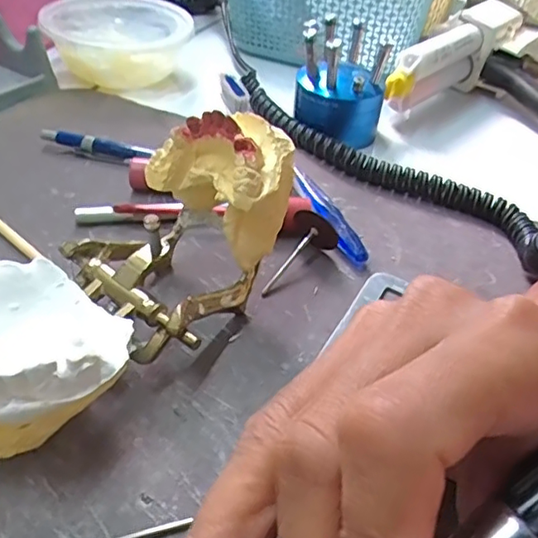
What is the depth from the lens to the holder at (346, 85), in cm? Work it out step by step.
Edges: (359, 18), (336, 140)
Actual size parallel to the image plane ≈ 8.1 cm
Apparent size = √((359 − 336)² + (140 − 18)²) = 124 px
Focal length ≈ 590 px
Distance from the camera = focal length × actual size ÷ apparent size = 590 × 8.1 ÷ 124 = 38.5 cm
